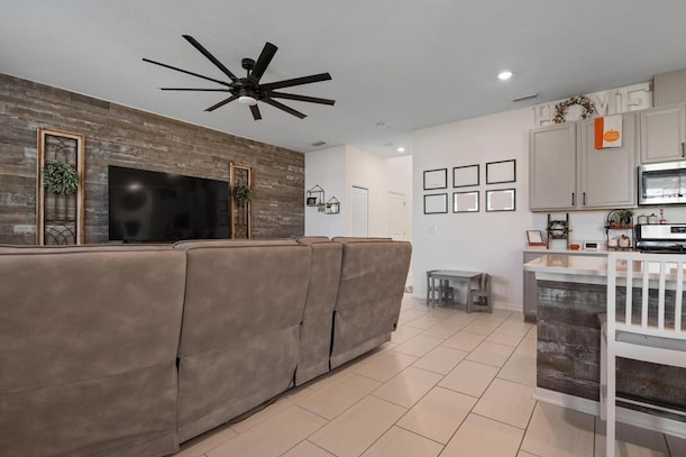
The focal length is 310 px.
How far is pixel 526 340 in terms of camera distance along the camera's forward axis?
297 cm

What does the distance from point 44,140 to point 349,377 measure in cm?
427

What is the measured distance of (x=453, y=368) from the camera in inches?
92.6

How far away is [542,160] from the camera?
3838mm

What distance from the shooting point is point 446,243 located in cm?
482

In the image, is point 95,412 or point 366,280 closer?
point 95,412

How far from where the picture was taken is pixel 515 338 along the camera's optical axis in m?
3.04

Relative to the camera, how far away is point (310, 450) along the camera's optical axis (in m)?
1.45

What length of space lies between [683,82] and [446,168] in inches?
101

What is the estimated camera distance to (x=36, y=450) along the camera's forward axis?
1053mm

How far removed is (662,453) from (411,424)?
114 cm

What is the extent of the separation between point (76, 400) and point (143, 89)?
377 centimetres

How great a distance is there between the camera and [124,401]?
1200 millimetres

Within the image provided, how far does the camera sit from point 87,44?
284 cm

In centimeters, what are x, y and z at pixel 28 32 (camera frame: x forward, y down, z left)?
(267, -169, 270)

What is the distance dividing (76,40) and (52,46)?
0.33m

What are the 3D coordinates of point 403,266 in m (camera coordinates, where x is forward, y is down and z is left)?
(2.67, 0.33, -0.52)

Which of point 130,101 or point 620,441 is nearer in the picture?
point 620,441

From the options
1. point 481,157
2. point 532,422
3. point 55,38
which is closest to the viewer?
point 532,422

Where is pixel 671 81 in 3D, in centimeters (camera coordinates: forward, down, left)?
(323, -152, -341)

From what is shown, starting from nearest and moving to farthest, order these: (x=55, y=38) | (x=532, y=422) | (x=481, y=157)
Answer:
(x=532, y=422)
(x=55, y=38)
(x=481, y=157)

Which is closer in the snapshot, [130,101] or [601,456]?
[601,456]

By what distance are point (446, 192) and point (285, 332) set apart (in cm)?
378
